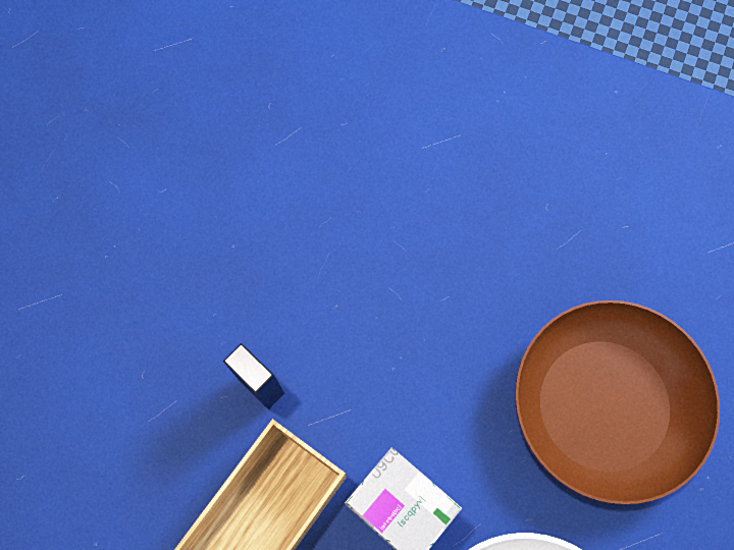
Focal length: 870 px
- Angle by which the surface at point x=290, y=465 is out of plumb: 90°
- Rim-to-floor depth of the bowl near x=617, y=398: 0.02 meters
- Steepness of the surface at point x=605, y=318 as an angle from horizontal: 52°
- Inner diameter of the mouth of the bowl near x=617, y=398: 0.09 meters
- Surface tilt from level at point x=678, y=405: 34°
